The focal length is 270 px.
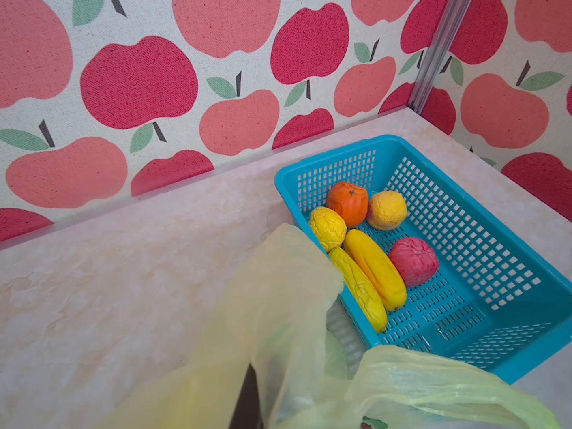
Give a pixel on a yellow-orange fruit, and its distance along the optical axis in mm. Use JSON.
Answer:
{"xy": [386, 210], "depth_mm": 477}

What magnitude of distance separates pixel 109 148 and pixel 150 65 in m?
0.161

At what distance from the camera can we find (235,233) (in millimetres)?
499

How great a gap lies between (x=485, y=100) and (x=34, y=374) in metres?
0.984

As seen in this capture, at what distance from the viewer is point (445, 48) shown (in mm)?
705

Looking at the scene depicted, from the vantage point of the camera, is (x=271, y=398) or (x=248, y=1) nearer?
(x=271, y=398)

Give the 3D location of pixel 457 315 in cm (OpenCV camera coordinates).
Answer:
(25.6, 14.2, 43.7)

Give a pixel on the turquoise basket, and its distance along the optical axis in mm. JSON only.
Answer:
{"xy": [555, 305], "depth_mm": 365}

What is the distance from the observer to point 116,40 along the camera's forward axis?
1.264 ft

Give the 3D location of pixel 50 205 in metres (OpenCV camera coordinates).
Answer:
(-0.449, -0.016, 0.485)

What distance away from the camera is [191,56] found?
0.453m

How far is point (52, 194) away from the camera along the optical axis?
1.556 ft

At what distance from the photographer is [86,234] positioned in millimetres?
476

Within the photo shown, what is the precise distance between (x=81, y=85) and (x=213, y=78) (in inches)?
8.43

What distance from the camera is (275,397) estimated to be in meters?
0.073

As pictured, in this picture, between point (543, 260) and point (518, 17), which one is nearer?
point (543, 260)

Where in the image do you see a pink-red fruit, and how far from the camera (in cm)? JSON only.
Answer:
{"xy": [414, 262], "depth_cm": 41.6}

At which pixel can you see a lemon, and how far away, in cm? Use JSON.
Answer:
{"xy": [326, 226], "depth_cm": 44.1}

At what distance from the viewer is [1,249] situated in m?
0.459

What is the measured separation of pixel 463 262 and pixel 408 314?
0.396 feet

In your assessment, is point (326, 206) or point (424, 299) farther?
point (326, 206)
